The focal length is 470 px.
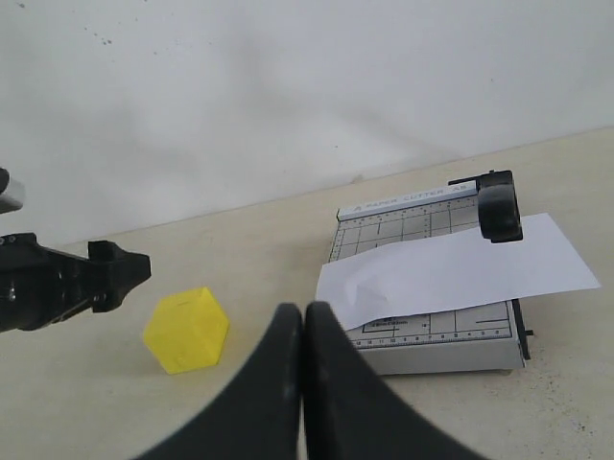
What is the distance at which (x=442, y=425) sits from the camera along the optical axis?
353mm

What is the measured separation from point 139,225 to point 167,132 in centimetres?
23.5

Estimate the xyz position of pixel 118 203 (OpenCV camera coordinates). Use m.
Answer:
(-0.351, -0.012, 0.892)

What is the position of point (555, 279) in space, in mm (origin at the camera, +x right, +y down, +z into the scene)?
(197, 55, 375)

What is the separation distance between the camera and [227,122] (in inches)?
28.63

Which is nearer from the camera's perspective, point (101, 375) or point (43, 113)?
point (101, 375)

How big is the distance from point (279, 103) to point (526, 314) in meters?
0.435

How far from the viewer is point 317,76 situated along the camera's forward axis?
0.648 m

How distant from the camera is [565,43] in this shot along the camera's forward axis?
552mm

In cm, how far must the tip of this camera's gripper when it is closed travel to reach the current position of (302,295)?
43.3

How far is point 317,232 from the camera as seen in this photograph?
2.147 ft

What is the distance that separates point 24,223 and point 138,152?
37.8cm

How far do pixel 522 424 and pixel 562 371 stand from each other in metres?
0.053

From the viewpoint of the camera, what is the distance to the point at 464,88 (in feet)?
2.000

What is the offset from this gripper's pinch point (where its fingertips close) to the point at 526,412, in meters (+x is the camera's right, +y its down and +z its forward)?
(0.156, 0.111, 0.217)

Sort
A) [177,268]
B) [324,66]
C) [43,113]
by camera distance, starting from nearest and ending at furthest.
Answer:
[324,66] → [177,268] → [43,113]

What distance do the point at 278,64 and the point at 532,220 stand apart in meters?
0.384

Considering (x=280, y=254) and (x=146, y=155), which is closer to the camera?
(x=280, y=254)

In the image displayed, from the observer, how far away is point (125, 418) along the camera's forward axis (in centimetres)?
49.4

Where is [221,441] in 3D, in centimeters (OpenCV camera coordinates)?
(-1.1, 3.0, 6.3)

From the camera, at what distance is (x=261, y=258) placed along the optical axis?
65.4 centimetres

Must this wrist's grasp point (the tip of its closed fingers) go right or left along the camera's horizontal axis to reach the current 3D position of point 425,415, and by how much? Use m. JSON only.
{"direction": "right", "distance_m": 0.092}

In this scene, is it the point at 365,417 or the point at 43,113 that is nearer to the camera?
the point at 365,417

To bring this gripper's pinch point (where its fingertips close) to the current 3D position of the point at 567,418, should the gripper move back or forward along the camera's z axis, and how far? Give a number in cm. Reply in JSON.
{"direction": "forward", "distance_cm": 20.2}

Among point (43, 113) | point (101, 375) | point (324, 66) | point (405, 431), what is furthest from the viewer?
point (43, 113)

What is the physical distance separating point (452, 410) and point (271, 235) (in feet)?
1.281

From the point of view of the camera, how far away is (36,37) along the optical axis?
72.1 cm
